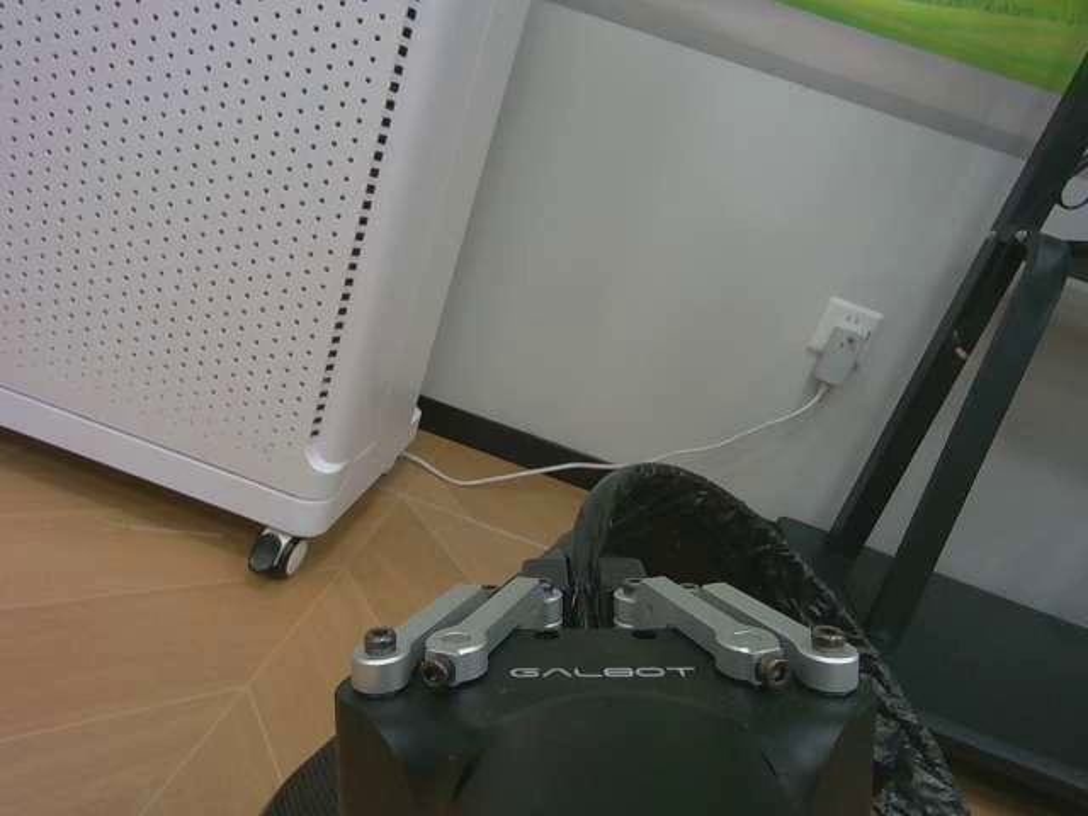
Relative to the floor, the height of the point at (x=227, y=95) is 441 millimetres.
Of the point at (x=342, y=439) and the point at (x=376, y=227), the point at (x=342, y=439) is lower.
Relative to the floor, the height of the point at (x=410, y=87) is 495 millimetres.
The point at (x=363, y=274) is 335 millimetres above the floor.
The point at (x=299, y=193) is 385 millimetres above the floor.
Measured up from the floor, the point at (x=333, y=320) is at 287 millimetres.
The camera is 470 millimetres above the floor.
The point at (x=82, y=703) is 0 millimetres above the floor.
